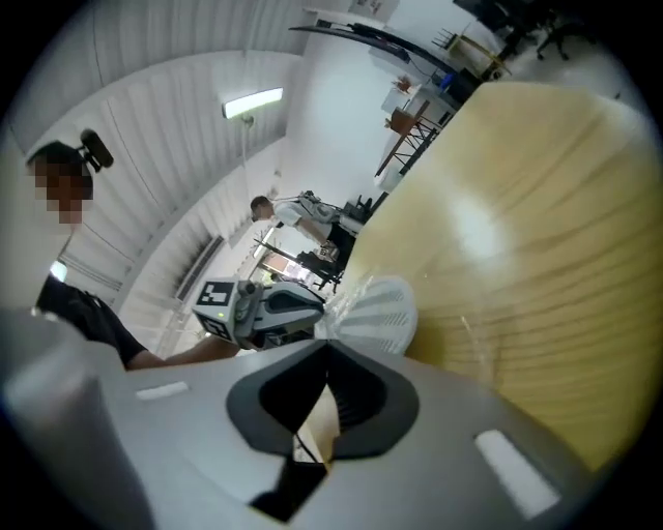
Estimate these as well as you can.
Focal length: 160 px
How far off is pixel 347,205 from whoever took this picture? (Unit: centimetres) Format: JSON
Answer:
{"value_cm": 398.9}
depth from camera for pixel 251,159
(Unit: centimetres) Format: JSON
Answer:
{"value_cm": 259.0}
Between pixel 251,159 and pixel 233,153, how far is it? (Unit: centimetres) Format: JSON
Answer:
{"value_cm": 40.6}
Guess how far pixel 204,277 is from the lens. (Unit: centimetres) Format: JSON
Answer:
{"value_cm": 260.6}
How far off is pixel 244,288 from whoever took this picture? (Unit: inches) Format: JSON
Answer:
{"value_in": 8.9}
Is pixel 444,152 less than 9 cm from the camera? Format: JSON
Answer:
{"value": false}
